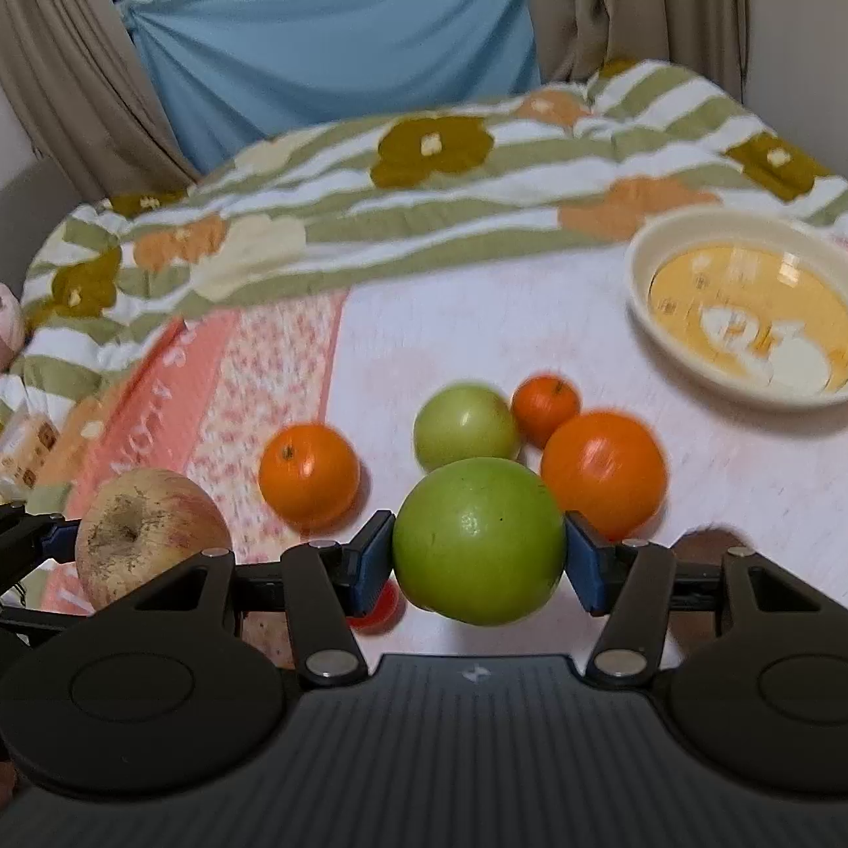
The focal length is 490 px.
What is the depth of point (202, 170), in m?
1.314
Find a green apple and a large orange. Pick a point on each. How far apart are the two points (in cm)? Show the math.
Green apple: at (479, 533), depth ~ 11.4 cm
Large orange: at (604, 467), depth ~ 20.7 cm
Gap across the image ~ 5.5 cm
Depth gap = 20.7 - 11.4 = 9.3 cm
Total distance = sqrt(gap across the image**2 + depth gap**2) = sqrt(5.5**2 + 9.3**2) = 10.8 cm
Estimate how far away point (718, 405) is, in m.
0.265
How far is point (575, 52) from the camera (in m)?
0.998
